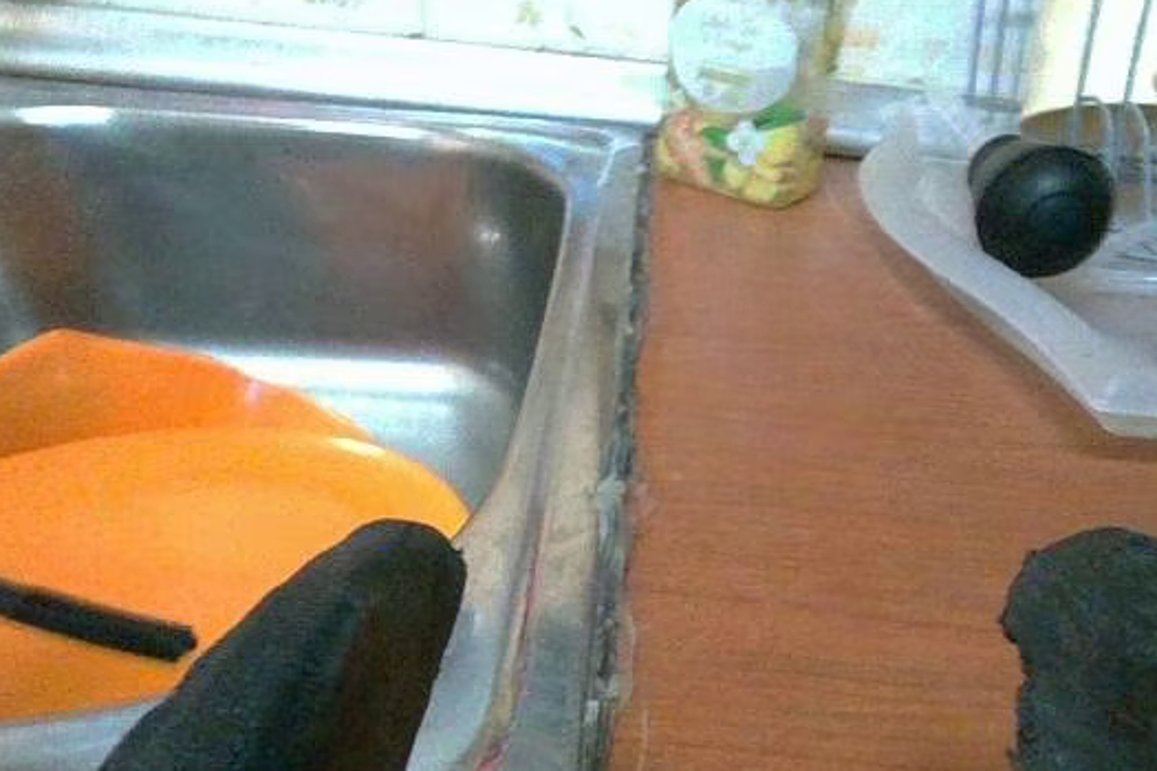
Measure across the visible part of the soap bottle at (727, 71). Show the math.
Real span ≈ 7.0 cm
Endpoints: (671, 65), (824, 82)
Span in pixels = √((824 − 671)² + (82 − 65)²) = 154 px
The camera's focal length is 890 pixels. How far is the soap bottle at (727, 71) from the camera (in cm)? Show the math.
Depth = focal length × real span ÷ span in pixels = 890 × 7.0 ÷ 154 = 40.5 cm
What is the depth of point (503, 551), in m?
0.20
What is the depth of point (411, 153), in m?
0.45
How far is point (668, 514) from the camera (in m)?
0.22
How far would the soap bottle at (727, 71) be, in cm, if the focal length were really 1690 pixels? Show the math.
Depth = focal length × real span ÷ span in pixels = 1690 × 7.0 ÷ 154 = 76.8 cm
